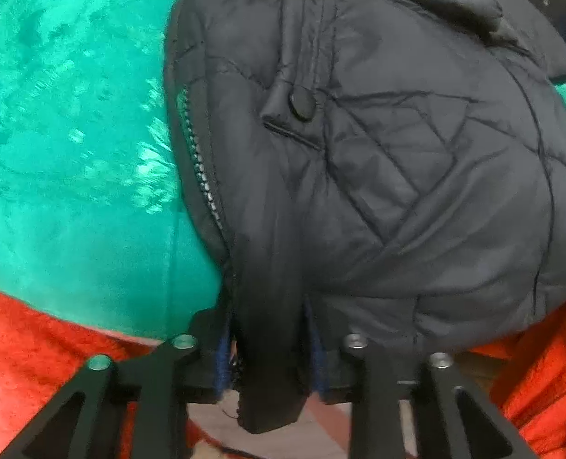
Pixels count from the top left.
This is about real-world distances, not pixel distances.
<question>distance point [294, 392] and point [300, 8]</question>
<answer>about 18.6 centimetres</answer>
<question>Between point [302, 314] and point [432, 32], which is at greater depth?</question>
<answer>point [432, 32]</answer>
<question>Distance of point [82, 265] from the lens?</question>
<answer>about 10.7 centimetres</answer>
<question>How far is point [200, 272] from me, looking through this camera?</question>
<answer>about 11.9 centimetres</answer>
